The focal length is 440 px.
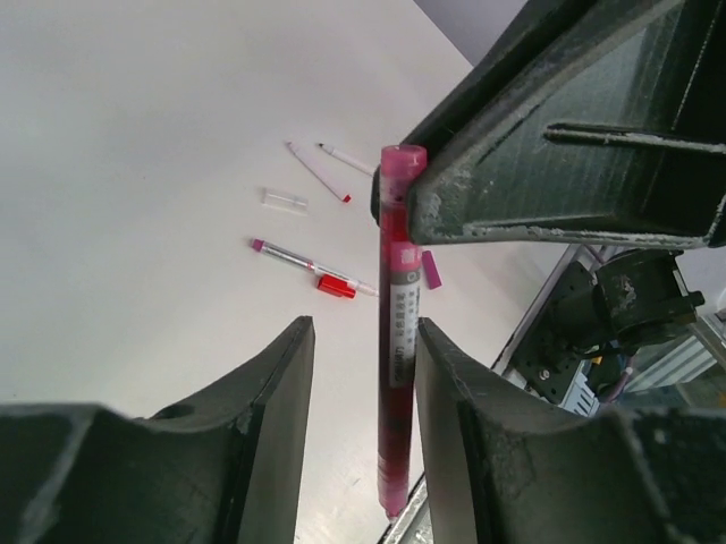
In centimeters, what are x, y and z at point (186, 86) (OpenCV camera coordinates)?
(-17.2, -17.8, 41.9)

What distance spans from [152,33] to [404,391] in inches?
18.17

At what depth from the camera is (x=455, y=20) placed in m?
0.680

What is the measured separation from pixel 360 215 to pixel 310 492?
257 mm

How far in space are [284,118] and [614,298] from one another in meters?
0.378

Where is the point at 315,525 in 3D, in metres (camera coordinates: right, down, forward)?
(-0.037, 0.185, 0.321)

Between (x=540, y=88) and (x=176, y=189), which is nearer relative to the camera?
(x=540, y=88)

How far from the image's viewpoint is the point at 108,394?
29.5 centimetres

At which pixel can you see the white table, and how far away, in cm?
[137, 136], 37.7 cm

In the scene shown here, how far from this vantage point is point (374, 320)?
0.413 metres

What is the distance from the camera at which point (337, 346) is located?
38.5 cm

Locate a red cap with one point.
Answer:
[337, 287]

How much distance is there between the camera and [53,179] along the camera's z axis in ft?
1.091

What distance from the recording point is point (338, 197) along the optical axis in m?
0.448

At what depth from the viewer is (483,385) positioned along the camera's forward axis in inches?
3.49

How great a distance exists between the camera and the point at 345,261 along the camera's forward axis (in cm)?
42.3

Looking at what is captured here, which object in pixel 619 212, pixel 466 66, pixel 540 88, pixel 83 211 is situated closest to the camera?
pixel 540 88

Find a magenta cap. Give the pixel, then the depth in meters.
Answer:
(431,271), 0.461 meters

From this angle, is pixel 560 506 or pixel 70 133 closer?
pixel 560 506

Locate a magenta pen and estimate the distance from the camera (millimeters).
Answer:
[397,341], 111 millimeters

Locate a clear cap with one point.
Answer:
(285, 201)

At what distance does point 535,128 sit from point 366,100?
47.4 cm
